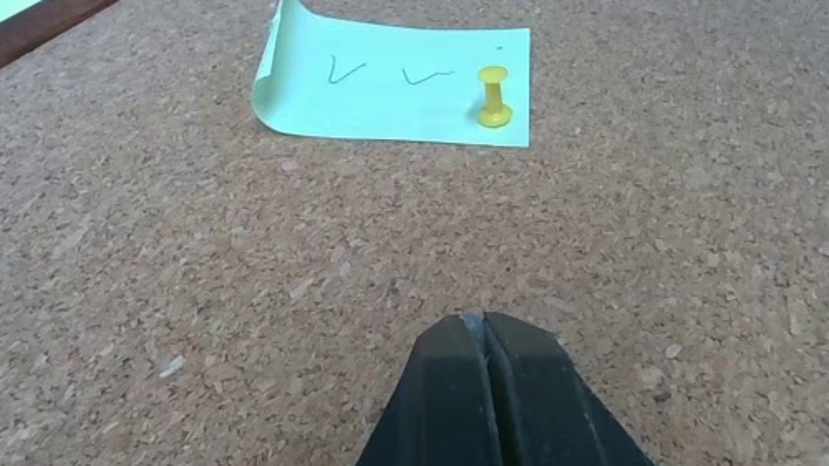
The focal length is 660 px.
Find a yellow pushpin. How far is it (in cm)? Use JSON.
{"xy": [494, 115], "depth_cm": 15.2}
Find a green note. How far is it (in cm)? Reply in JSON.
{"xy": [344, 80], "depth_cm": 16.5}
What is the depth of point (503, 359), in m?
0.086
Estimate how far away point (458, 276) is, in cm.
12.0
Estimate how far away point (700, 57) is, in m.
0.168
